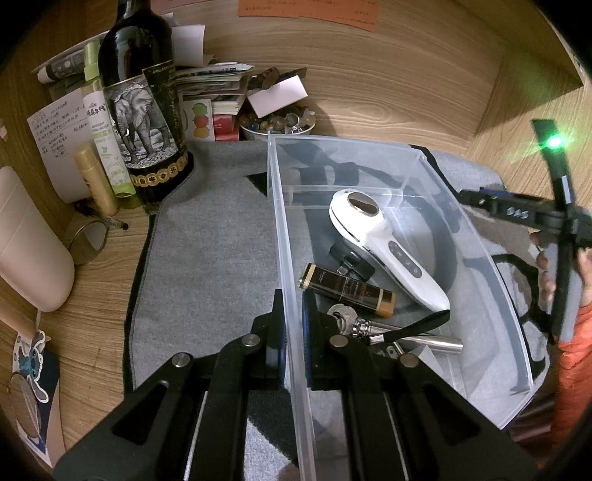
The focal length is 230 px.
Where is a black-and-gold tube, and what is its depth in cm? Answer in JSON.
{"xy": [348, 288], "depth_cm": 17.0}
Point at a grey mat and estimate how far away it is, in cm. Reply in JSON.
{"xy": [214, 241], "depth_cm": 20.1}
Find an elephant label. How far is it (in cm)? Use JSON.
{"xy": [145, 110], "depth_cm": 13.1}
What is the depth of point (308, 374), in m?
0.068
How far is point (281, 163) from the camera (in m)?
0.201
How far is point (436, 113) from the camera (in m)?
0.346
